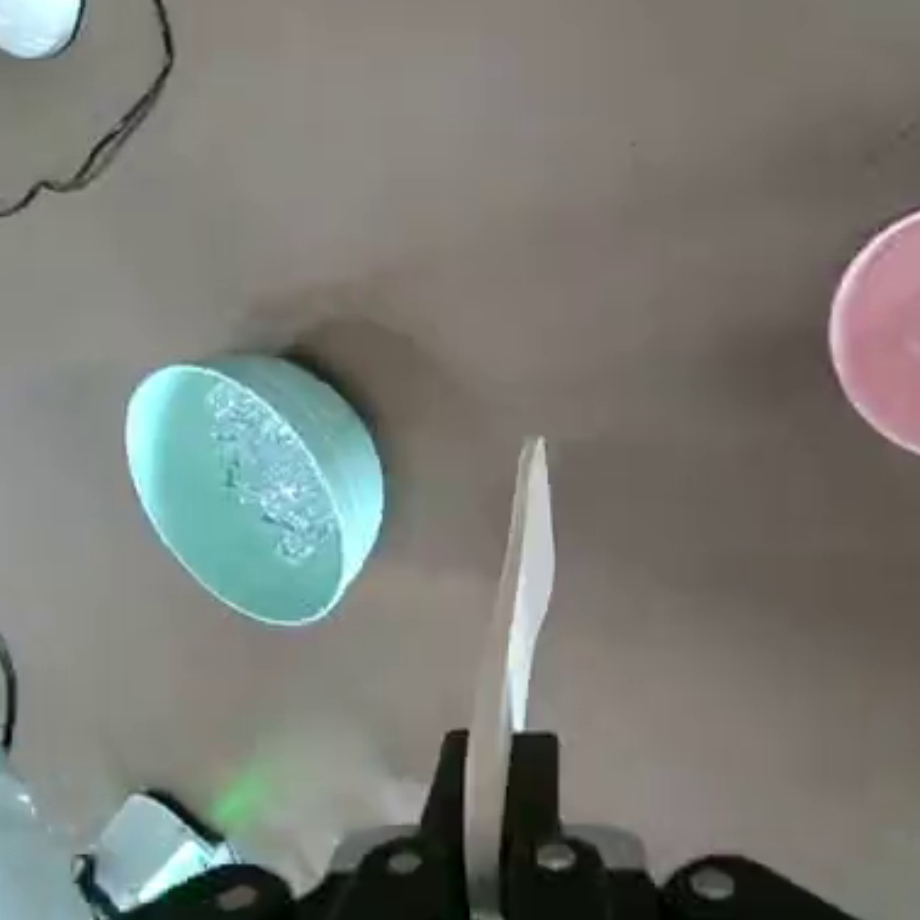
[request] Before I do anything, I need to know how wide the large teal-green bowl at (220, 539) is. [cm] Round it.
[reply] Looks like 19 cm.
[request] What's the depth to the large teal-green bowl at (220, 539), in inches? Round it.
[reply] Roughly 28 in.
